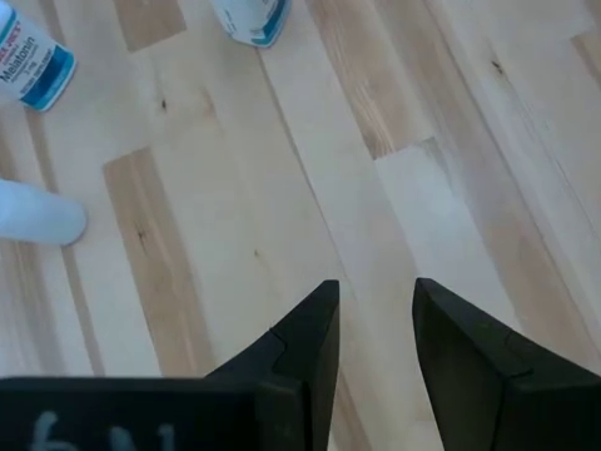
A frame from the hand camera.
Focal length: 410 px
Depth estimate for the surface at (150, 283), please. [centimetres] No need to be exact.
28

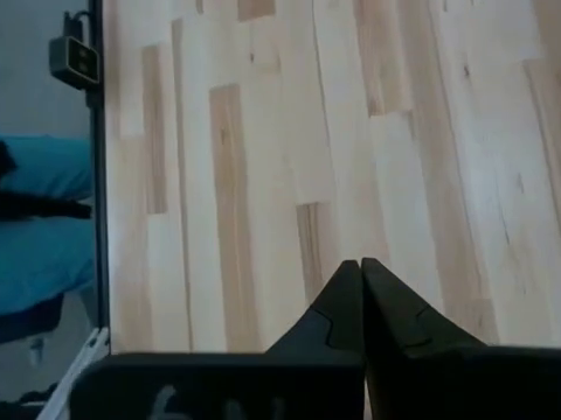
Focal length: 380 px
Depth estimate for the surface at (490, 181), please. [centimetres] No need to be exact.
34

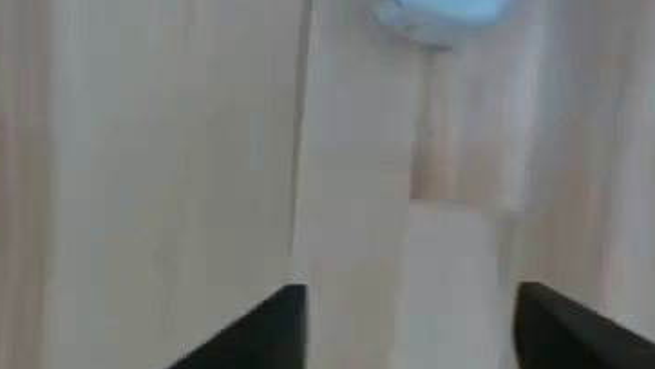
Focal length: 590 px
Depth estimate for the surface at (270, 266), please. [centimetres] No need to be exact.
23

